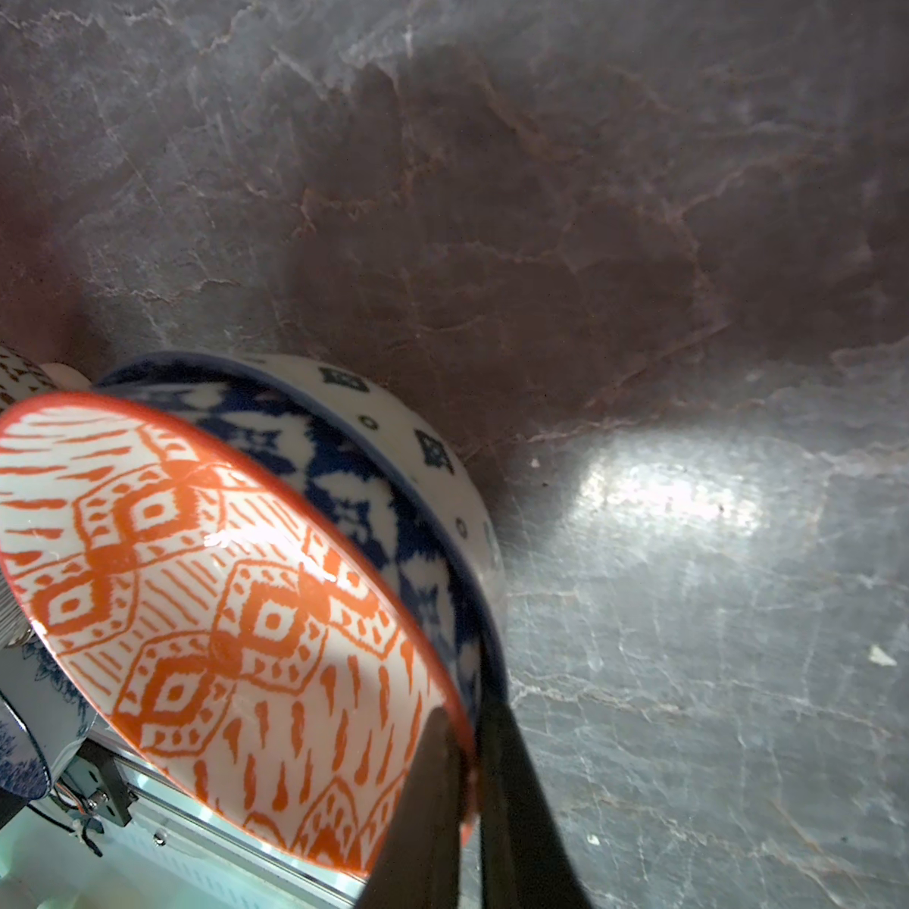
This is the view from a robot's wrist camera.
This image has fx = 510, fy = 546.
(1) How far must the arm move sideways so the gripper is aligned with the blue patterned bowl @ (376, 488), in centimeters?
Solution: 1.4 centimeters left.
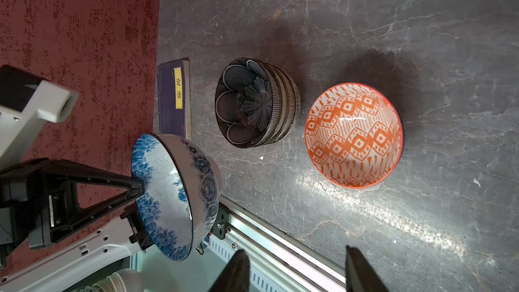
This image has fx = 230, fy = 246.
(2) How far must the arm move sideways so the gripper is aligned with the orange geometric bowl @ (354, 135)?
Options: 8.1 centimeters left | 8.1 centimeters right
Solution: 8.1 centimeters right
